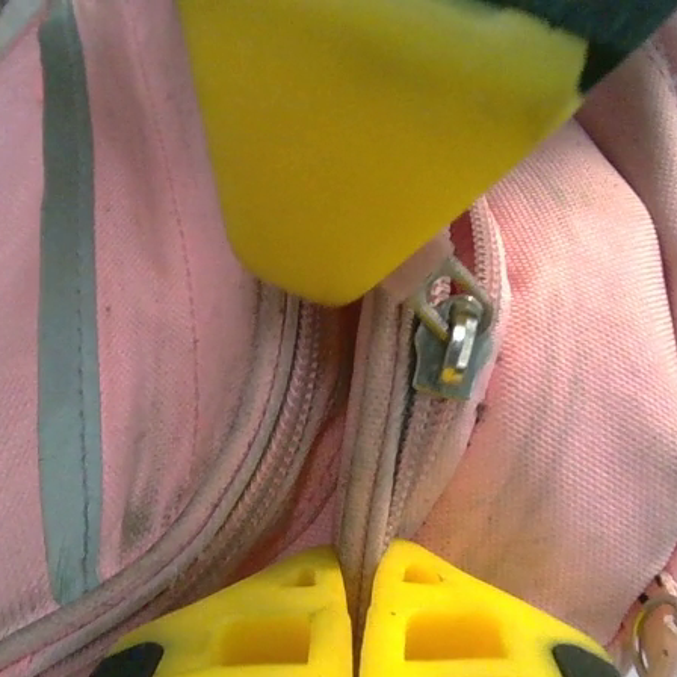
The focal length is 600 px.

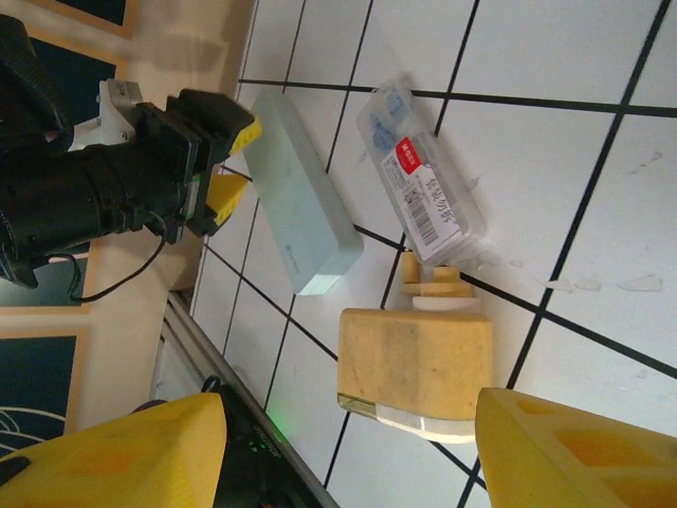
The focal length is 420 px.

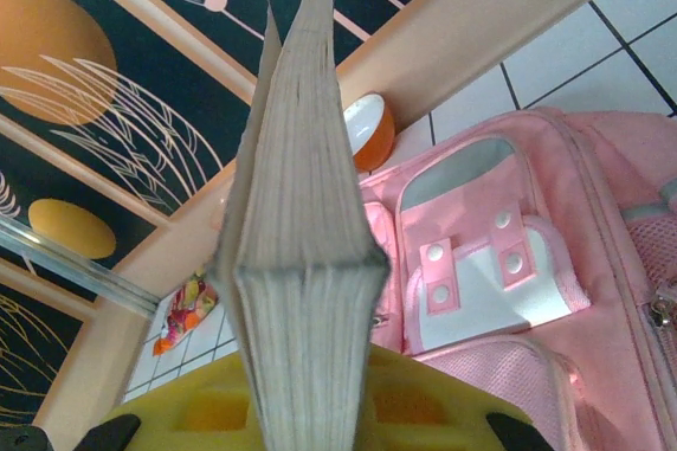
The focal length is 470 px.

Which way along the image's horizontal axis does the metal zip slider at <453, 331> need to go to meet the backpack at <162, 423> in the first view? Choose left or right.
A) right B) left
B

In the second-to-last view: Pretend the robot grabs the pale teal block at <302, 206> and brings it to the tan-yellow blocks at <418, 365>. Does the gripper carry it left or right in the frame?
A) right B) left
A

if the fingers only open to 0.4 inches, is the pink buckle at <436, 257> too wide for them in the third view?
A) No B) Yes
B

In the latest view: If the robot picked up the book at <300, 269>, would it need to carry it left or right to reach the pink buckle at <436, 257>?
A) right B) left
A

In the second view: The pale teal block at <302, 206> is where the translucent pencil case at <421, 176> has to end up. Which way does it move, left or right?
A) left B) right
A

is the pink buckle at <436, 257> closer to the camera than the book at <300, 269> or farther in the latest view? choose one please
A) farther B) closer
A

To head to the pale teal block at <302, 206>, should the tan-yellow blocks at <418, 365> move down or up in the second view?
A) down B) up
B

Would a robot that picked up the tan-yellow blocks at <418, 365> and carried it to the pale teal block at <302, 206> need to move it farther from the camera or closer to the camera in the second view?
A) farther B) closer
A

